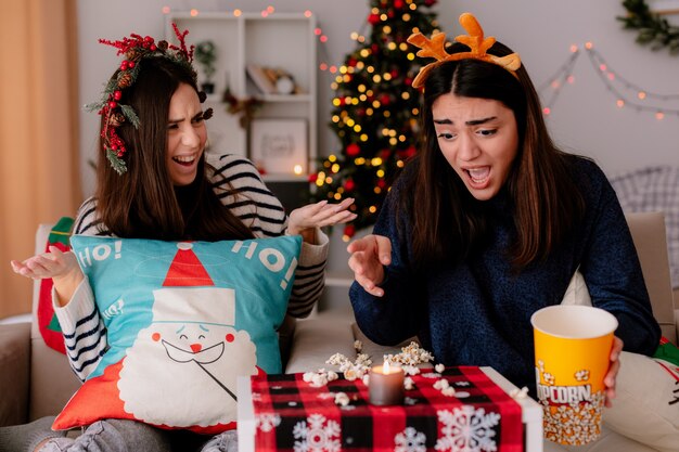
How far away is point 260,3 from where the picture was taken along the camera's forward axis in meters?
4.51

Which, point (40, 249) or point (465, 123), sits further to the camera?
point (40, 249)

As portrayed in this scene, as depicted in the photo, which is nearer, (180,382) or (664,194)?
(180,382)

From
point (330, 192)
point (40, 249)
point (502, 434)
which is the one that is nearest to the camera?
point (502, 434)

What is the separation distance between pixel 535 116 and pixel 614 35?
3.21 meters

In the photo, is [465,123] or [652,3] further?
[652,3]

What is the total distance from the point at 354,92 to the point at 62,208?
1633mm

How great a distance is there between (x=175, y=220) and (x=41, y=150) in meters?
2.42

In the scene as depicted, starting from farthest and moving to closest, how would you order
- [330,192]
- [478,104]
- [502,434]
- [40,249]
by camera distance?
[330,192], [40,249], [478,104], [502,434]

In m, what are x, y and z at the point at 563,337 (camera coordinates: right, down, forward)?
(0.31, 0.15, 1.08)

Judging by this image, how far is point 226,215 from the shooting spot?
1.88 metres

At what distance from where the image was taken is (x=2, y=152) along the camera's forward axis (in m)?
3.71

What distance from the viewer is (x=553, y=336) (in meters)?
1.10

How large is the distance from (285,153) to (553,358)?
3.51m

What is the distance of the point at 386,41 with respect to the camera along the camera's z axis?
3.99m

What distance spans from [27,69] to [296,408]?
331cm

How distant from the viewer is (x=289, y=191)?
4.43m

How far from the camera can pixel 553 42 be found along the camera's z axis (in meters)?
4.49

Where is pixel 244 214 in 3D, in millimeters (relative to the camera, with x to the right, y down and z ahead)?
(-232, -29, 1930)

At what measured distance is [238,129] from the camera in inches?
179

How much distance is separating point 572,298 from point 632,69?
3.30 m

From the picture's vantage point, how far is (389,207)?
1751mm

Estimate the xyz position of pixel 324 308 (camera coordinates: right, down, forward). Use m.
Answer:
(-0.08, 0.47, 4.54)
